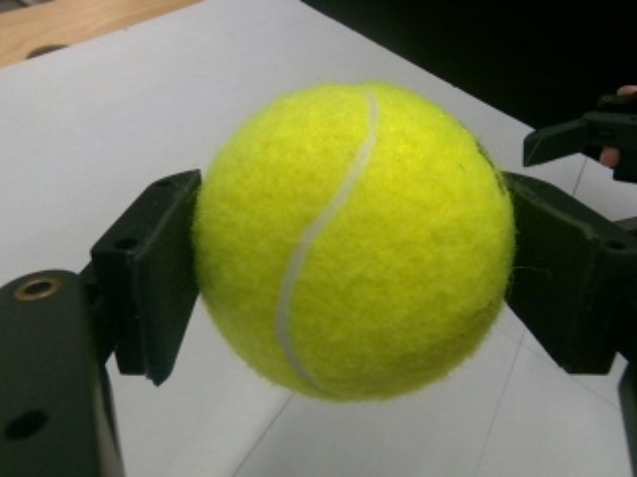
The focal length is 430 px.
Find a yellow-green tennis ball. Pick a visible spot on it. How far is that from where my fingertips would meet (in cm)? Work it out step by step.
Where the fingertips would meet: at (337, 219), depth ≈ 10.8 cm
Yellow-green tennis ball: at (355, 227), depth ≈ 7.4 cm
Ahead = object depth - fingertip depth = 7.4 - 10.8 = -3.4 cm
Right of the fingertips ≈ 0.2 cm
Down from the fingertips ≈ 0.3 cm
Straight-line distance = √(ahead² + right² + down²) = √((-3.4)² + 0.2² + 0.3²) = 3.4 cm
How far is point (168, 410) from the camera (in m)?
0.191
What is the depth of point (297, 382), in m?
0.086
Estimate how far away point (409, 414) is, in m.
0.218
